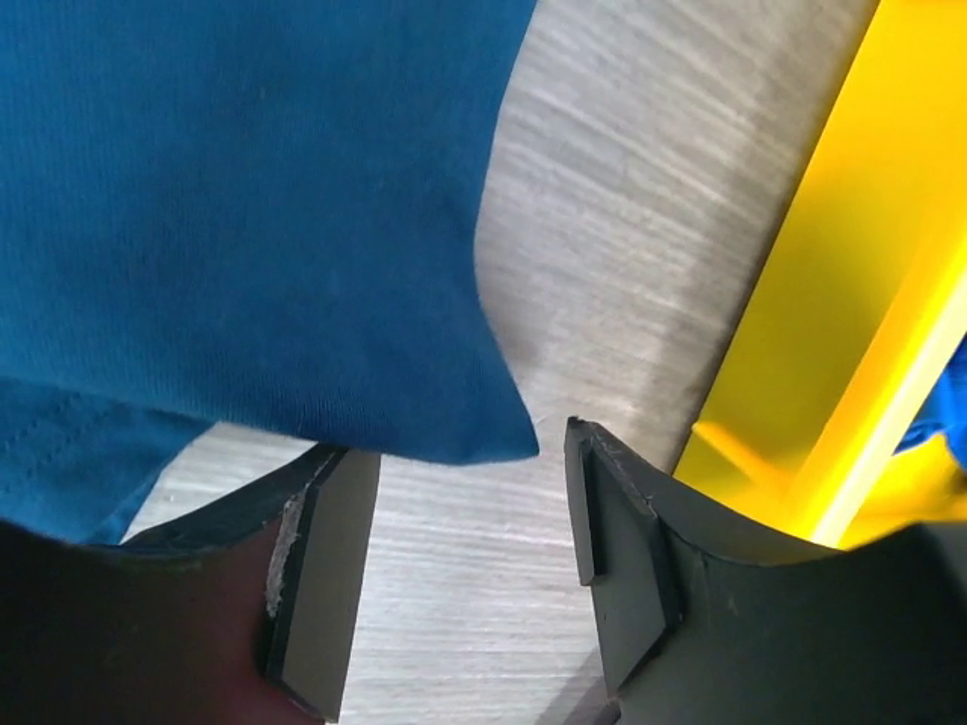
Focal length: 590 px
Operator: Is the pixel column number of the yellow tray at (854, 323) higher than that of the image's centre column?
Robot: yes
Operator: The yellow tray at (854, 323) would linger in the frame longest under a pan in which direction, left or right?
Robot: right
